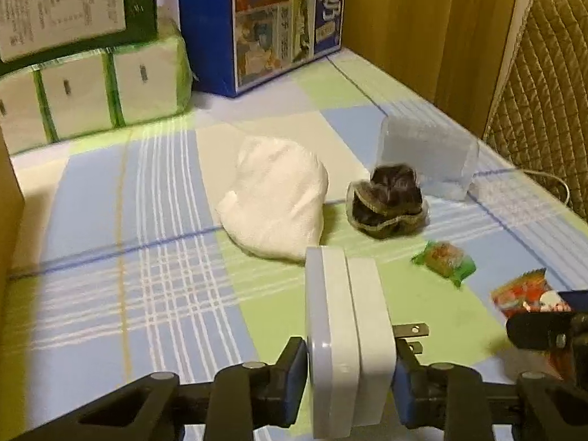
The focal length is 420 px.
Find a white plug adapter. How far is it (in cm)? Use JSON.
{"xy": [347, 339], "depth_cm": 12.5}
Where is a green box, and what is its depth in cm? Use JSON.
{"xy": [71, 7], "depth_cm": 31.3}
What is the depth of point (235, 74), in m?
0.473
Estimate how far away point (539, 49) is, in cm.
75.8
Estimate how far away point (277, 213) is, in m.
0.282
